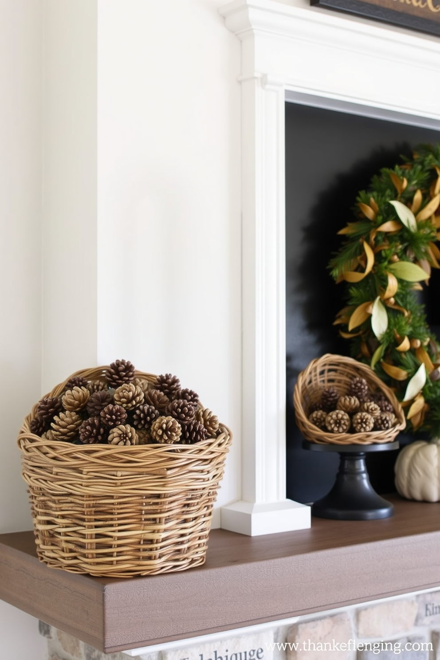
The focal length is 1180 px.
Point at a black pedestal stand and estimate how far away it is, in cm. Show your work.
Pixel: (351, 485)
Endpoints: (347, 445), (355, 519)
Size in pixels = sqrt((355 - 347)^2 + (519 - 445)^2) = 74 px
True size: about 14.3 cm
Depth = focal length * true size / size in pixels = 1180 * 14.3 / 74 = 228.0 cm
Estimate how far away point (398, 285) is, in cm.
232.6
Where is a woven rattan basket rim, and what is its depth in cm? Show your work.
Pixel: (339, 374)
Endpoints: (299, 374), (398, 432)
Size in pixels = sqrt((398 - 299)^2 + (432 - 374)^2) = 115 px
True size: about 22.0 cm
Depth = focal length * true size / size in pixels = 1180 * 22.0 / 115 = 225.7 cm
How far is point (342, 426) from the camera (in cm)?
218.9
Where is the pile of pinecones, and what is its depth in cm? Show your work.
Pixel: (124, 411)
Endpoints: (36, 410), (218, 419)
Size in pixels = sqrt((218 - 36)^2 + (419 - 410)^2) = 182 px
True size: about 28.5 cm
Depth = focal length * true size / size in pixels = 1180 * 28.5 / 182 = 184.8 cm
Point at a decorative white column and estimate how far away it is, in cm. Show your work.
Pixel: (265, 320)
Endpoints: (249, 35), (265, 530)
Size in pixels = sqrt((265 - 249)^2 + (530 - 35)^2) = 495 px
True size: about 91.0 cm
Depth = focal length * true size / size in pixels = 1180 * 91.0 / 495 = 216.9 cm
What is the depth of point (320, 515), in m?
2.26
